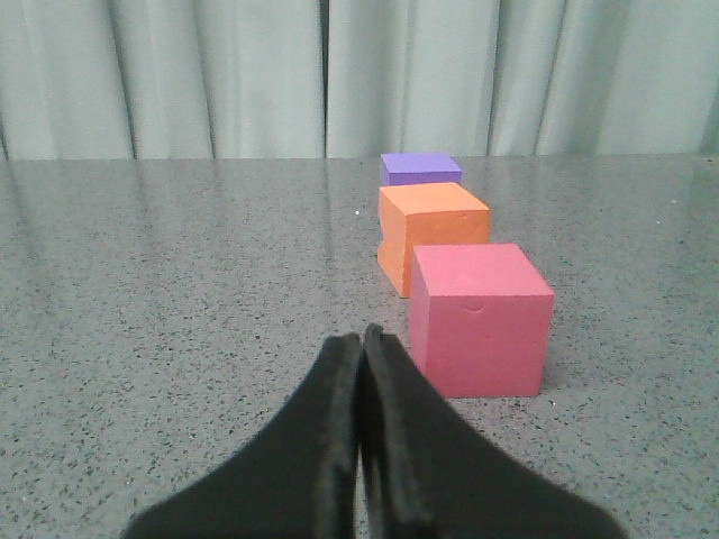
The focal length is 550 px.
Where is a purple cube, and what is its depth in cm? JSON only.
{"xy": [400, 168], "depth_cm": 45.6}
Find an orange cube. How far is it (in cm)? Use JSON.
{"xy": [422, 213], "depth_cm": 35.3}
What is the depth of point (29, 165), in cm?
67.1
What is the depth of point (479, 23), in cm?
65.4
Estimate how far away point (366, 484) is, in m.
0.098
